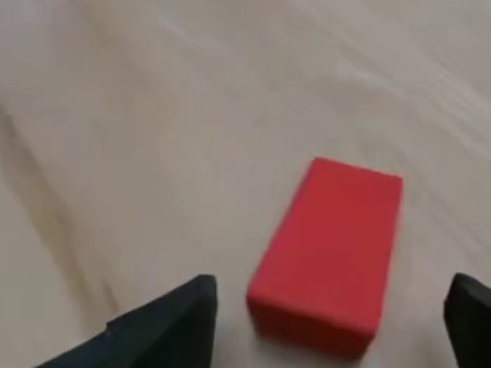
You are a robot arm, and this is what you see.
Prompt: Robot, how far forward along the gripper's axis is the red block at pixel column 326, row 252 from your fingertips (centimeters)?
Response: 0.6 centimeters.

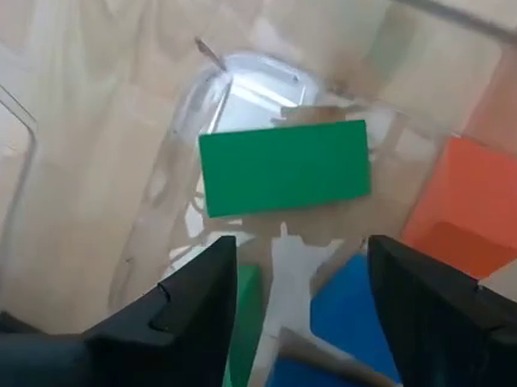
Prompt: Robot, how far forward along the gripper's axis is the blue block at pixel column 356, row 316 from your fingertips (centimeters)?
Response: 3.5 centimeters.

